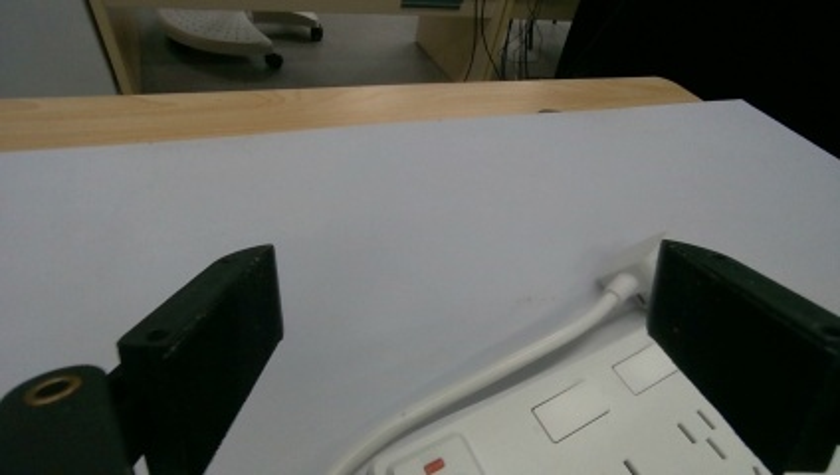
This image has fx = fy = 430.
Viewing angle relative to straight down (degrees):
45
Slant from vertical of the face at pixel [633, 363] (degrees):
89
